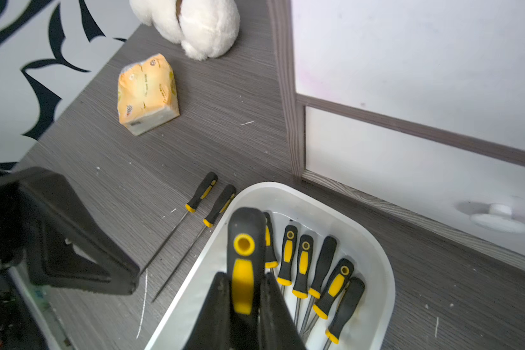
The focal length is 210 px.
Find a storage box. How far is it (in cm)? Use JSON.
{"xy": [302, 195], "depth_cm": 22.0}
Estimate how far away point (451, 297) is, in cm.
20.9
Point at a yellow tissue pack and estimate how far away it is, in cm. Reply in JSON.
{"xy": [147, 94], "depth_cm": 37.9}
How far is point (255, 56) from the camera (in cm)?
40.7
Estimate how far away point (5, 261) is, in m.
0.132
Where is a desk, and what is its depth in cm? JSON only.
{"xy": [119, 173], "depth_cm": 38.5}
